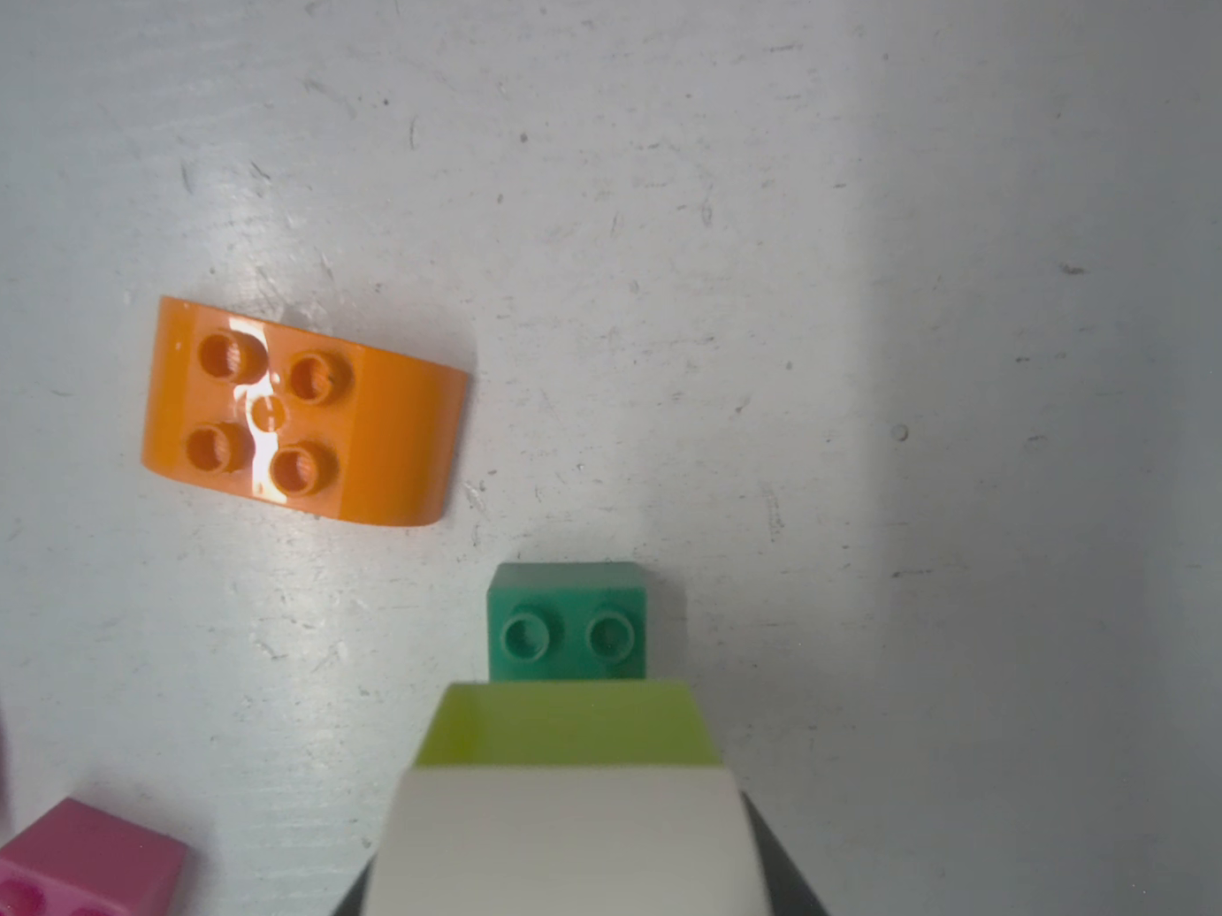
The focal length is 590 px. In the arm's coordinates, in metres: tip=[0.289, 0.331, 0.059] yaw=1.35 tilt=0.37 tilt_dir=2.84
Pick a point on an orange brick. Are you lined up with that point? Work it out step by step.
Orange brick: at (301, 411)
Going straight down, the gripper lands at: (544, 698)
Error right in the picture ≈ -0.048 m
Error up in the picture ≈ 0.061 m
Picture right, in the arm's axes = (cos(yaw), sin(yaw)) = (cos(1.35), sin(1.35)) = (0.219, 0.976)
Picture up, in the arm's axes = (-sin(yaw), cos(yaw)) = (-0.976, 0.219)
Move = error right · picture right + error up · picture up = -0.048 · (0.219, 0.976) + 0.061 · (-0.976, 0.219) = (-0.070, -0.033) m
New position = tip + move = (0.289, 0.331) + (-0.070, -0.033) = (0.219, 0.298) m
Distance to move = √((-0.070)² + (-0.033)²) = 0.077 m
Lined up (within 0.02 m)? 0.077 ≥ 0.02, so no
